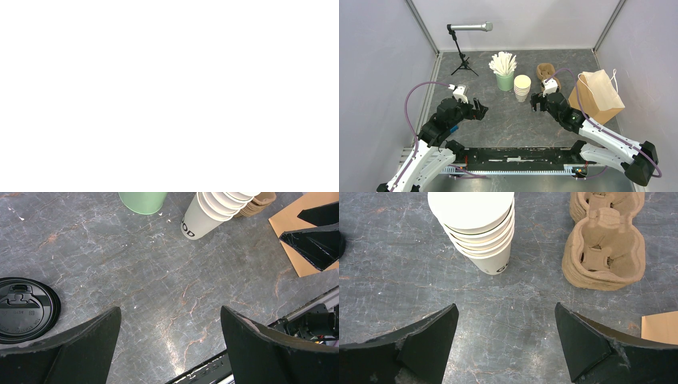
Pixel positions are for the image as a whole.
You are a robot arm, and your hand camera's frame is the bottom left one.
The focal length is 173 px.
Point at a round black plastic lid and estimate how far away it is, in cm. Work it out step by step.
Position in the image: (24, 309)
Edges: (30, 279), (30, 340)
Apparent span = 340 − 279 = 61 px
Actual span ≈ 9.0 cm
Depth = focal length × actual span / apparent span = 173 × 9.0 / 61 = 25.5 cm
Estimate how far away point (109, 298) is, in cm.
33.2
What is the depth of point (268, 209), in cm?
55.5
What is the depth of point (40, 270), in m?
0.30
